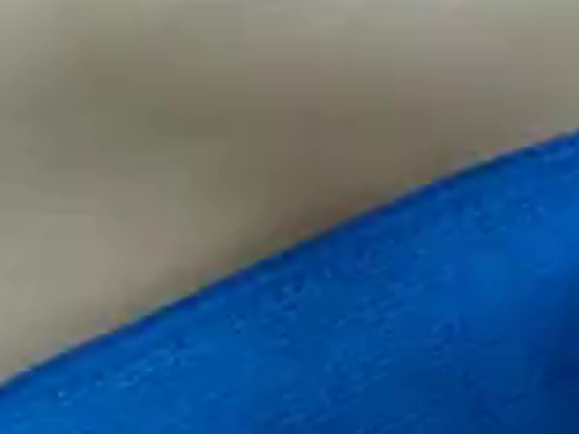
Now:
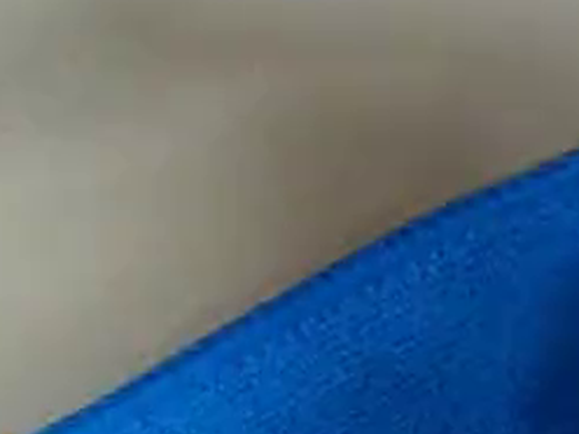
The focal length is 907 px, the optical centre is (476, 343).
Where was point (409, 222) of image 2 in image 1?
[449, 172]
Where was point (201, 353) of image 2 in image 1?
[242, 280]
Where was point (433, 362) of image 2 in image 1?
[459, 307]
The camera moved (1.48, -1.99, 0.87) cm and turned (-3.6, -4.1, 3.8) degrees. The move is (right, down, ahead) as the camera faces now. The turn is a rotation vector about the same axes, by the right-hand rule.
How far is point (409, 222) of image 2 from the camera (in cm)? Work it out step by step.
In image 1: (449, 172)
Lens distortion: small
Without the rotation = (449, 172) rotated by (3.6, 4.1, -3.8) degrees = (501, 112)
Parallax in y = 112 - 222 = -110 px
Pixels from centre = 112 - 343 = -231 px
Depth = (focal length * move down - pixels from centre * move ahead) / parallax = (907 * (-1.99) - (-231) * 0.87) / (-110) = (-1804.93 - (-200.97)) / (-110) = -1603.96 / (-110) = 14.6 cm
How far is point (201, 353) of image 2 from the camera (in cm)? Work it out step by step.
In image 1: (242, 280)
Lens distortion: small
Without the rotation = (242, 280) rotated by (3.6, 4.1, -3.8) degrees = (303, 237)
Parallax in y = 237 - 353 = -116 px
Pixels from centre = 237 - 343 = -106 px
Depth = (focal length * move down - pixels from centre * move ahead) / parallax = (907 * (-1.99) - (-106) * 0.87) / (-116) = (-1804.93 - (-92.22)) / (-116) = -1712.71 / (-116) = 14.8 cm
